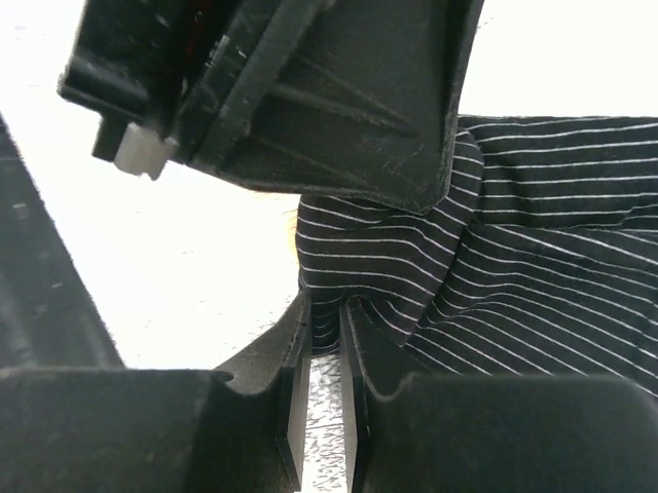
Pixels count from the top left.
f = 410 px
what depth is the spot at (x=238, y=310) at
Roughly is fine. 18cm.
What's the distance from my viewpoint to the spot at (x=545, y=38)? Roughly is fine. 14cm.
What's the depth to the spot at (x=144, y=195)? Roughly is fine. 19cm.
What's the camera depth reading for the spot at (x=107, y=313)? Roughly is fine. 20cm.
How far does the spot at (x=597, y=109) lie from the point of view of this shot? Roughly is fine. 14cm.
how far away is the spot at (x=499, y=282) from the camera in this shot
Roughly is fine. 14cm.
